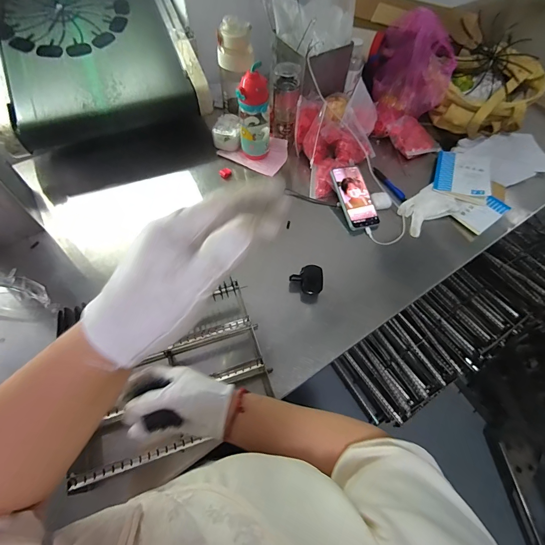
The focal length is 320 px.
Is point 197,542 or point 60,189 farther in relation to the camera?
point 60,189

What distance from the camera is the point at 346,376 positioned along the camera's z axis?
4.345 feet

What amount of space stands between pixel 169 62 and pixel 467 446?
1683mm

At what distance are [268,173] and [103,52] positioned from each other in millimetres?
518

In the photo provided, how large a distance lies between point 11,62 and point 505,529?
2.07 meters

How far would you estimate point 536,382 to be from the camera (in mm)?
1006

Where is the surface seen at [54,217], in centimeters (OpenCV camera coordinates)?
(-57.6, -14.5, 84.7)

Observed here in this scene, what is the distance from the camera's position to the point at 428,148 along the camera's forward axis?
2.821ft

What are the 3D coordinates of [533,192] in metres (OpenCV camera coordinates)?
(0.846, -0.258, 1.042)

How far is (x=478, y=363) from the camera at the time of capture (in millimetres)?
1061

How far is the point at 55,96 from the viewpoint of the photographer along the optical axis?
736mm

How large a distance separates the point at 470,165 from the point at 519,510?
4.009 feet

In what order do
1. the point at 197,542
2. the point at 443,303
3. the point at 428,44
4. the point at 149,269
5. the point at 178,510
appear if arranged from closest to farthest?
the point at 149,269 → the point at 197,542 → the point at 178,510 → the point at 428,44 → the point at 443,303

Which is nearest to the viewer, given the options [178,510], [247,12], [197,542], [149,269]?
[149,269]

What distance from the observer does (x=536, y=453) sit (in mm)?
1116

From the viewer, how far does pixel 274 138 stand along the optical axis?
0.85 metres

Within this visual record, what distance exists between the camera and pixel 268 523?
0.793 feet

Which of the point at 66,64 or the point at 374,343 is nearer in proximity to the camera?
the point at 66,64

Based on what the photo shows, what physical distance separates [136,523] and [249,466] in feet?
0.34

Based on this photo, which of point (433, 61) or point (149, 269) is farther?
point (433, 61)

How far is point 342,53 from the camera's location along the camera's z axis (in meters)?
0.81

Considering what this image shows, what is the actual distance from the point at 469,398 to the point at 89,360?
4.941ft

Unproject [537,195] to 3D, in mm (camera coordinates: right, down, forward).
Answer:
(853, -248, 1034)
